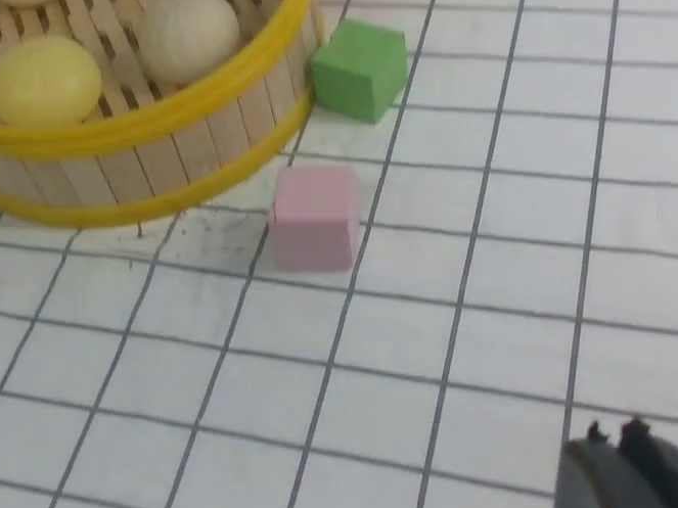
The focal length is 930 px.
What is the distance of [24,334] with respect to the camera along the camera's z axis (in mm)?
422

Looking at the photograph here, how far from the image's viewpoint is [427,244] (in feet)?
1.424

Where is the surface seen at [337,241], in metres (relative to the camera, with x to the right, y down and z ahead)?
(-0.001, -0.005, 0.414)

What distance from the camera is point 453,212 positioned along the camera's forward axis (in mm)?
444

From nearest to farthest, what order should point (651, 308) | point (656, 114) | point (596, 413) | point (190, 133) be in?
1. point (596, 413)
2. point (651, 308)
3. point (190, 133)
4. point (656, 114)

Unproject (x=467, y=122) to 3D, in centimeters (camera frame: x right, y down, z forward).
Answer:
(6.4, -6.6, 47.9)

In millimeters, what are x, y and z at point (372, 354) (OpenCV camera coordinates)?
(14, 43, 401)

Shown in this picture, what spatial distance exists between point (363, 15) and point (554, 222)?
7.21 inches

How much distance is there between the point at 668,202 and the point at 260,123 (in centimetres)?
19.1

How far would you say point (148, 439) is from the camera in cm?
38.4

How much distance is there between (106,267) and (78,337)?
1.61 inches

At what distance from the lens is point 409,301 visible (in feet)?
1.365

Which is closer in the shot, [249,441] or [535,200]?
[249,441]

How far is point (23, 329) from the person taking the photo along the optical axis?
42.3 cm

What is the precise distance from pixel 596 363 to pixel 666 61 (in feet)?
0.598

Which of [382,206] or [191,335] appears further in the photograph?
[382,206]

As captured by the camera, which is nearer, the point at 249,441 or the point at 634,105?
the point at 249,441

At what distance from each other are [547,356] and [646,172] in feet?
0.361

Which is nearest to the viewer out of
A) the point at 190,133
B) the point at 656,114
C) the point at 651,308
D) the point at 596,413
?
the point at 596,413

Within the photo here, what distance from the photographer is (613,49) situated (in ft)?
1.632

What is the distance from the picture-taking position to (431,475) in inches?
14.34

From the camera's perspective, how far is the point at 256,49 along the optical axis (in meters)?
0.433
